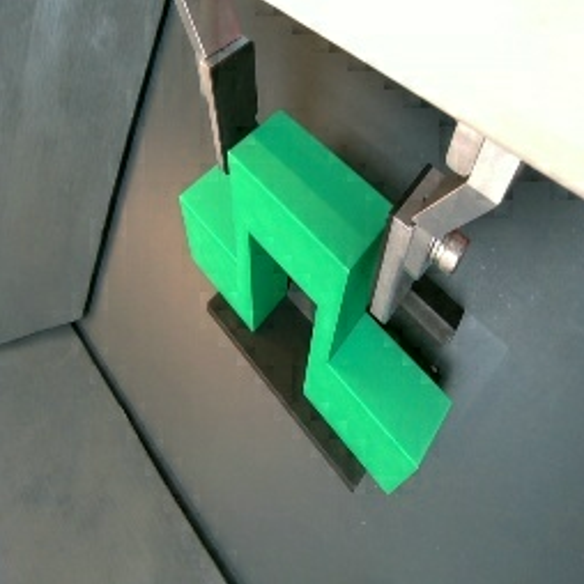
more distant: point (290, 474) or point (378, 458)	point (290, 474)
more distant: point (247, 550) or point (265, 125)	point (247, 550)
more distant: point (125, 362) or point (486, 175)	point (125, 362)
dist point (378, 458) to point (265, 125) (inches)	5
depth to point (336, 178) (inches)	5
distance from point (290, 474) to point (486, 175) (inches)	8
